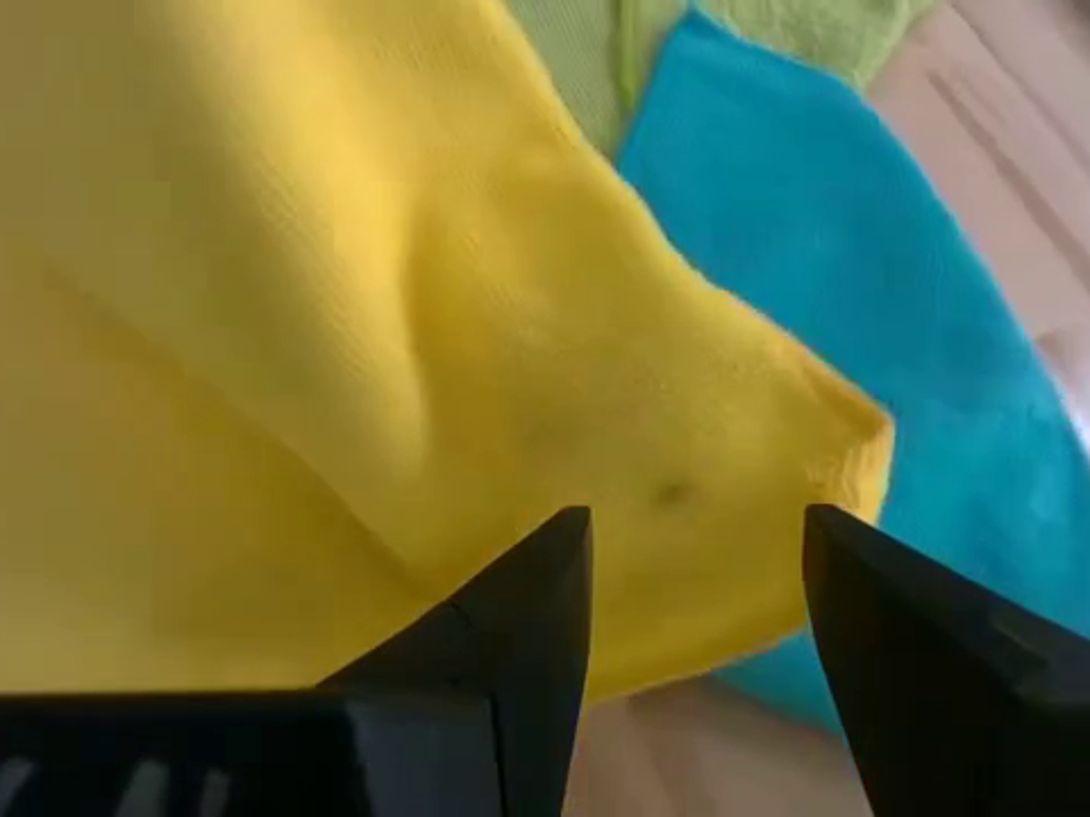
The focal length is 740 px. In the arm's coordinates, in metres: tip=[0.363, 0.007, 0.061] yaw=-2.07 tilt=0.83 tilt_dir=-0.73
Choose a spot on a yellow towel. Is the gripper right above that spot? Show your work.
Yellow towel: pixel (314, 330)
Spot straight below the gripper: (622, 603)
Error right in the picture ≈ -0.067 m
Error up in the picture ≈ 0.043 m
Picture right, in the arm's axes = (cos(yaw), sin(yaw)) = (cos(-2.07), sin(-2.07)) = (-0.479, -0.878)
Picture up, in the arm's axes = (-sin(yaw), cos(yaw)) = (0.878, -0.479)
Move = error right · picture right + error up · picture up = -0.067 · (-0.479, -0.878) + 0.043 · (0.878, -0.479) = (0.070, 0.038) m
New position = tip + move = (0.363, 0.007) + (0.070, 0.038) = (0.433, 0.045) m
Distance to move = √(0.070² + 0.038²) = 0.080 m
Lined up (within 0.02 m)? 0.080 ≥ 0.02, so no
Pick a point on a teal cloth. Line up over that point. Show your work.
Teal cloth: pixel (773, 173)
Spot straight below the gripper: (622, 603)
Error right in the picture ≈ 0.053 m
Error up in the picture ≈ 0.144 m
Picture right, in the arm's axes = (cos(yaw), sin(yaw)) = (cos(-2.07), sin(-2.07)) = (-0.479, -0.878)
Picture up, in the arm's axes = (-sin(yaw), cos(yaw)) = (0.878, -0.479)
Move = error right · picture right + error up · picture up = 0.053 · (-0.479, -0.878) + 0.144 · (0.878, -0.479) = (0.101, -0.116) m
New position = tip + move = (0.363, 0.007) + (0.101, -0.116) = (0.464, -0.109) m
Distance to move = √(0.101² + (-0.116)²) = 0.154 m
Lined up before the move (within 0.02 m)? 0.154 ≥ 0.02, so no
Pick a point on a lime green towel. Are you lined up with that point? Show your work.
Lime green towel: pixel (596, 37)
Spot straight below the gripper: (622, 603)
Error right in the picture ≈ -0.009 m
Error up in the picture ≈ 0.189 m
Picture right, in the arm's axes = (cos(yaw), sin(yaw)) = (cos(-2.07), sin(-2.07)) = (-0.479, -0.878)
Picture up, in the arm's axes = (-sin(yaw), cos(yaw)) = (0.878, -0.479)
Move = error right · picture right + error up · picture up = -0.009 · (-0.479, -0.878) + 0.189 · (0.878, -0.479) = (0.170, -0.083) m
New position = tip + move = (0.363, 0.007) + (0.170, -0.083) = (0.533, -0.076) m
Distance to move = √(0.170² + (-0.083)²) = 0.189 m
Lined up (within 0.02 m)? 0.189 ≥ 0.02, so no
